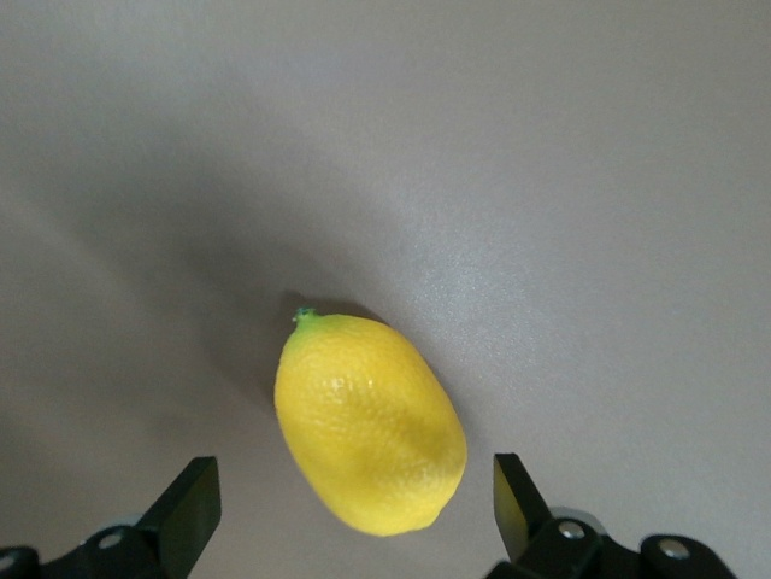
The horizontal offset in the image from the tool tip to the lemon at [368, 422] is 4 mm right.
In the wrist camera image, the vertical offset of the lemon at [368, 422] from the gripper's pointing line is 17 mm up.
